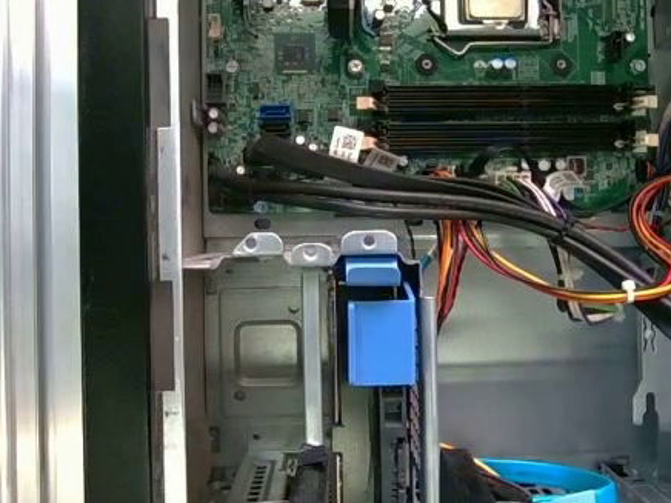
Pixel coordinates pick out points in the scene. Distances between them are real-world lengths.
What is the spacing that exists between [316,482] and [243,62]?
9.68 inches

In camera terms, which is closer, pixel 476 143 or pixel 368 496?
pixel 368 496

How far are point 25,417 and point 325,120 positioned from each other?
23.4 cm

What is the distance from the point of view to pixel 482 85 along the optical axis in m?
0.326

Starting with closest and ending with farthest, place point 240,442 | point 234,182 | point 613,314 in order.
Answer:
point 234,182, point 613,314, point 240,442

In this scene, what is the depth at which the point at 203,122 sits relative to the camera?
0.324m

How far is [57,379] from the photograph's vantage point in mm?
344

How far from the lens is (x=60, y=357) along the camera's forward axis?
1.128 feet

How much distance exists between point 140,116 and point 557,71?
0.801ft

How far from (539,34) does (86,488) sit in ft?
0.980

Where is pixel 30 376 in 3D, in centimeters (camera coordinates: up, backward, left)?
(-6.9, -34.5, 17.0)

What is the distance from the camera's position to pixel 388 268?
18.4cm

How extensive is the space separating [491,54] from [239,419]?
0.244 m

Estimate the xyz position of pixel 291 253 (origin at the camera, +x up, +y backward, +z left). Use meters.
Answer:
(0.000, -0.187, 0.013)

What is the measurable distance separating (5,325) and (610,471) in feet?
1.121

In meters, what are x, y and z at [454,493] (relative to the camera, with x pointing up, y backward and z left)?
(-0.052, -0.131, -0.026)

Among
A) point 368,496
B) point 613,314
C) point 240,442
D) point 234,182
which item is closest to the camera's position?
point 368,496

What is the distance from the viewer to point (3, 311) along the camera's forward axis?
34.3cm

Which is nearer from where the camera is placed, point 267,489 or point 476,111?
point 267,489

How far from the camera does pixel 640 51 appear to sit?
1.075 feet

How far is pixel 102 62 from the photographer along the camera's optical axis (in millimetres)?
169

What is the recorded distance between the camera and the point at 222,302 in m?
0.341

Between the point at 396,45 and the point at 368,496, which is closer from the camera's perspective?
the point at 368,496
